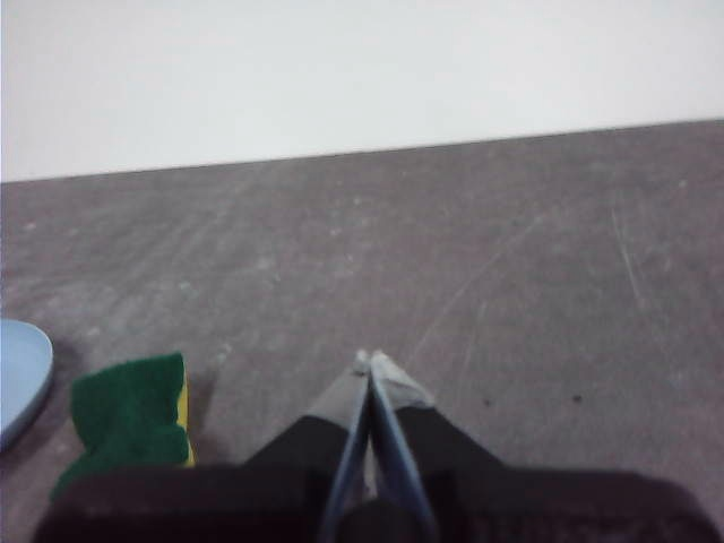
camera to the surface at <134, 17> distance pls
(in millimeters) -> Around 717 mm
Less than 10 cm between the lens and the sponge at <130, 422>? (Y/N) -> N
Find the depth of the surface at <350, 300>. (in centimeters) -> Around 43 cm
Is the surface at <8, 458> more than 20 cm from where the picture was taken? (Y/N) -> Y
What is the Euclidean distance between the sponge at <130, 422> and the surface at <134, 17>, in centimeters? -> Around 65 cm
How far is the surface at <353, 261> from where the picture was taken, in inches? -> Around 19 in
